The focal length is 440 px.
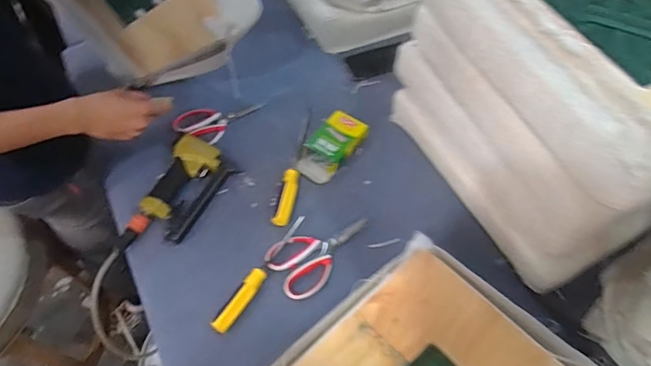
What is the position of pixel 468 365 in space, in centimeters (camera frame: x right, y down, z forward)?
(19.6, 25.1, 59.8)

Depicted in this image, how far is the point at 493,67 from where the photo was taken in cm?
60.5

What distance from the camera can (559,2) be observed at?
2.134 feet

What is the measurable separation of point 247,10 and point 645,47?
2.001 ft

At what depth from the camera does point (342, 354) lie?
60.3cm

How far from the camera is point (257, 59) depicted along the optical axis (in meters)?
1.073

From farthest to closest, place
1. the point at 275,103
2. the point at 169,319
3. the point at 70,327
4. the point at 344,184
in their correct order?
the point at 70,327 → the point at 275,103 → the point at 344,184 → the point at 169,319

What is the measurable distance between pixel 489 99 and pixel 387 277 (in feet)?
1.013

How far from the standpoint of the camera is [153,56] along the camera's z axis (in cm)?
94.8

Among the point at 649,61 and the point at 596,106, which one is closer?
the point at 596,106

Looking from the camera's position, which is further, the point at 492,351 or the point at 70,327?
the point at 70,327

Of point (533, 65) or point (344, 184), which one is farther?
point (344, 184)

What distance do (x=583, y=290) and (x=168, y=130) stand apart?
33.80 inches

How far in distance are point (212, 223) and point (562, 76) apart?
0.606 m

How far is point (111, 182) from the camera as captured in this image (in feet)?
2.905

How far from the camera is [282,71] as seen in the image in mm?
1058

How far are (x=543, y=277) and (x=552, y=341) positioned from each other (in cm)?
10.0

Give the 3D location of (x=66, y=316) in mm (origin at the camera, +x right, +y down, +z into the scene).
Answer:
(-935, 482, 1576)

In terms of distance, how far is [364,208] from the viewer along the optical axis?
81.9 centimetres

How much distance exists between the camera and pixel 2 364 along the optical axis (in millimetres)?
1460

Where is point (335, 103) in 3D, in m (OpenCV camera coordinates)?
(0.024, -0.180, 0.988)

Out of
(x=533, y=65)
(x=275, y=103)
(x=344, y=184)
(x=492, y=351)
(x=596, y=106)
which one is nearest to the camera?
(x=596, y=106)

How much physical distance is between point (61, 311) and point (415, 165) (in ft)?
4.658
